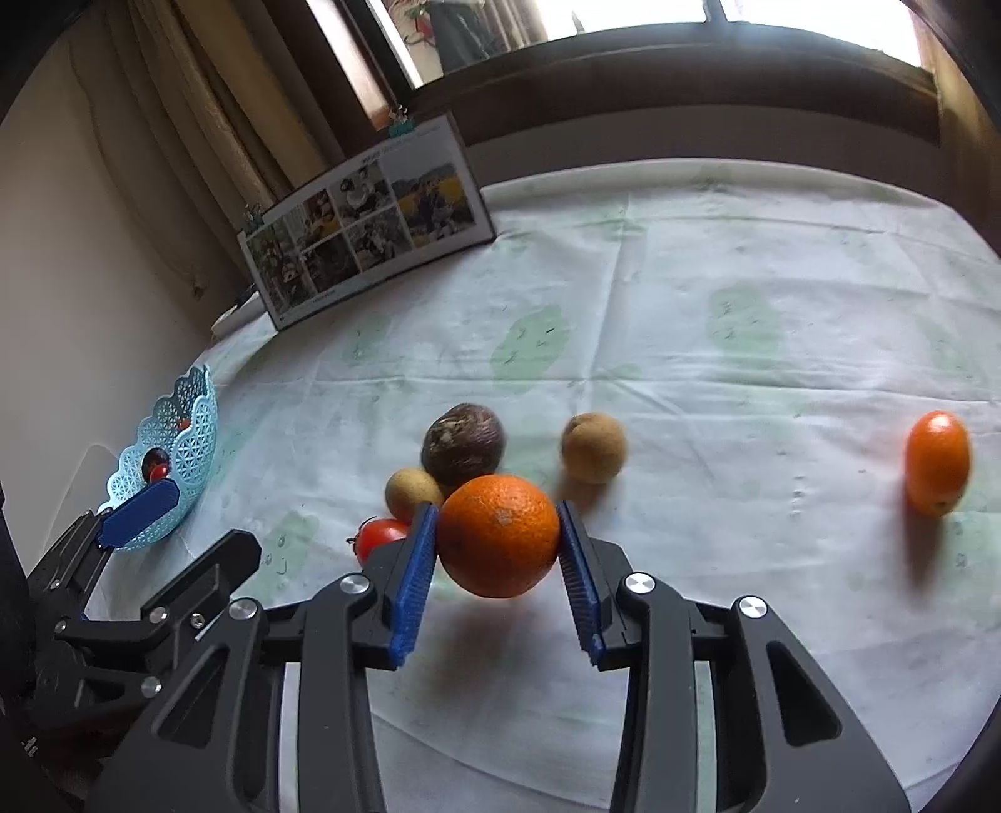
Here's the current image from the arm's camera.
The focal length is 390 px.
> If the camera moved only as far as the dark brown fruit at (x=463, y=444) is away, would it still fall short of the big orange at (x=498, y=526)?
no
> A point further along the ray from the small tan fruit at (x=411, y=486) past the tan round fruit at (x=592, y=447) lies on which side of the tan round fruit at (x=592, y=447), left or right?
right
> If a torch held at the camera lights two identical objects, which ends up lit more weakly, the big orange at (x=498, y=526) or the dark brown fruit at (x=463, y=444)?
the dark brown fruit
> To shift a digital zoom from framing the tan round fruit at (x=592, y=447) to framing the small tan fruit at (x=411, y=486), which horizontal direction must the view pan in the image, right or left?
left
